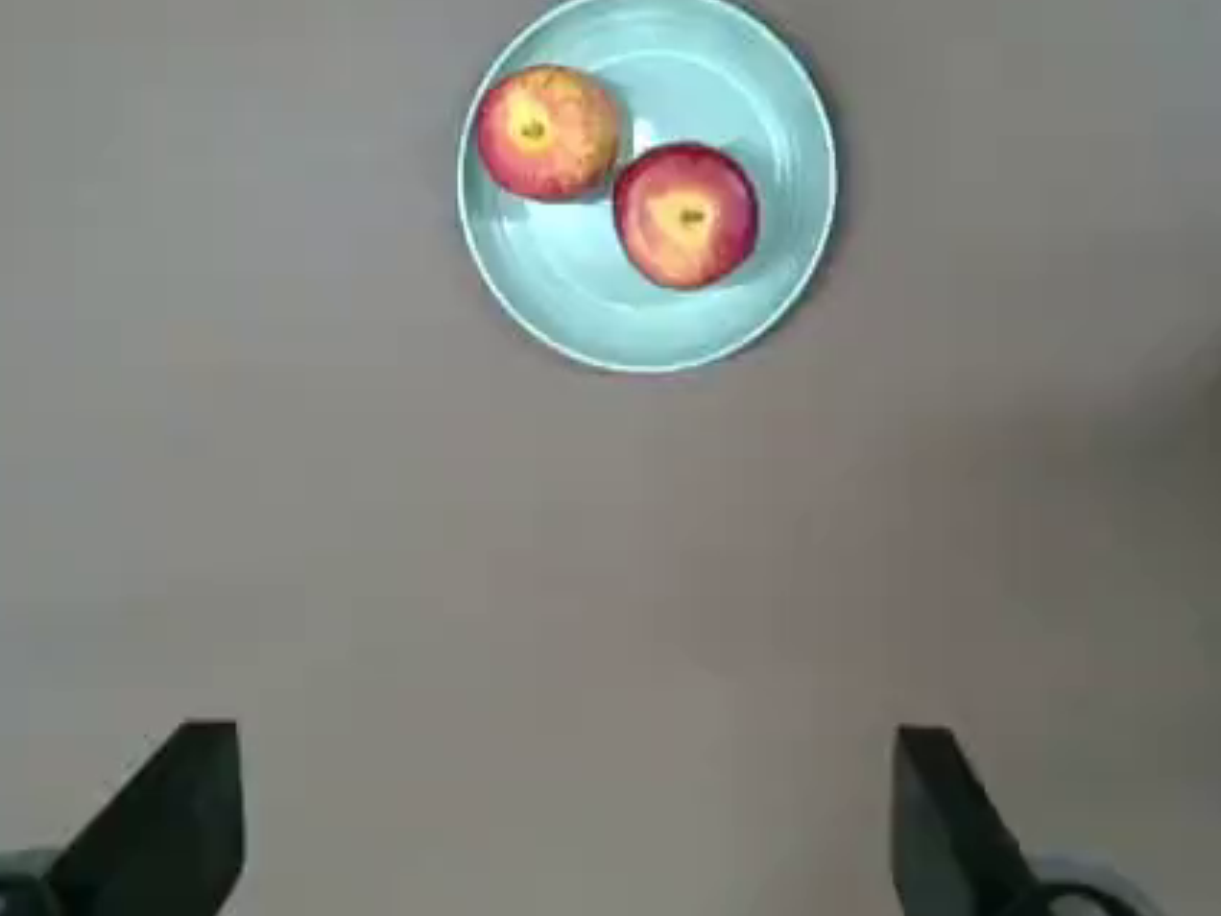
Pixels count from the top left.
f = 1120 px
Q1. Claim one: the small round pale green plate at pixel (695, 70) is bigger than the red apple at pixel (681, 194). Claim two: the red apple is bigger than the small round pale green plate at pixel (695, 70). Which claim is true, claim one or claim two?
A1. claim one

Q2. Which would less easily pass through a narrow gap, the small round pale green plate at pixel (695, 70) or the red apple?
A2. the small round pale green plate

